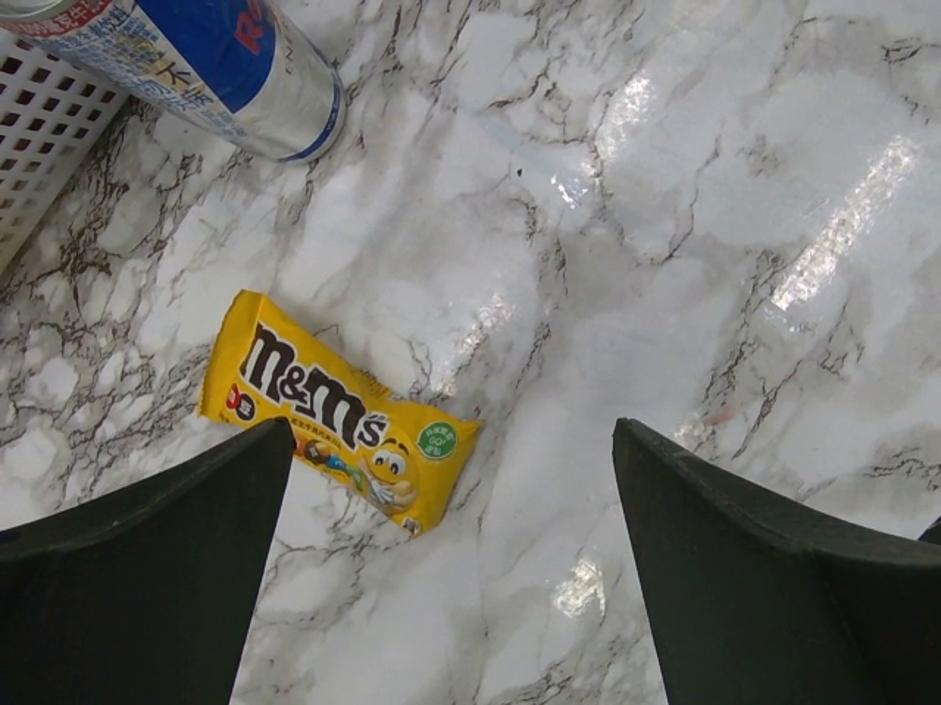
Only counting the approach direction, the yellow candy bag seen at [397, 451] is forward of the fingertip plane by 3.9 cm.
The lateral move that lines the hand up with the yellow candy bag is 2.4 cm left.
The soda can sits 13.2 cm from the gripper's fingertips.
